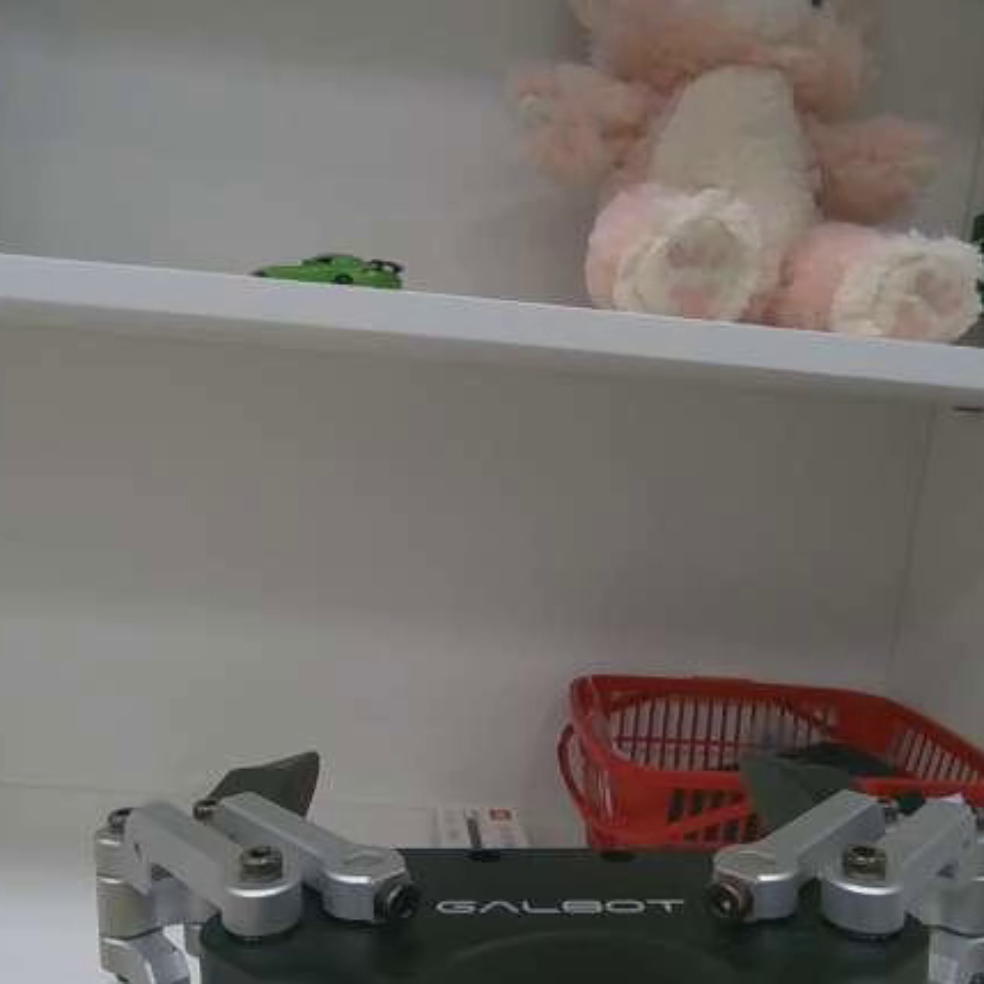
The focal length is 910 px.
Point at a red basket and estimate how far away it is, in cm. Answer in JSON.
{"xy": [652, 797], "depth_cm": 50.0}
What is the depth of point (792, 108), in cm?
50.7
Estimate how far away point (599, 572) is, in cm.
65.3
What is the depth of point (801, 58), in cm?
50.0
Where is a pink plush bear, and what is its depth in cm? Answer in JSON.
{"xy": [753, 223], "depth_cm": 41.1}
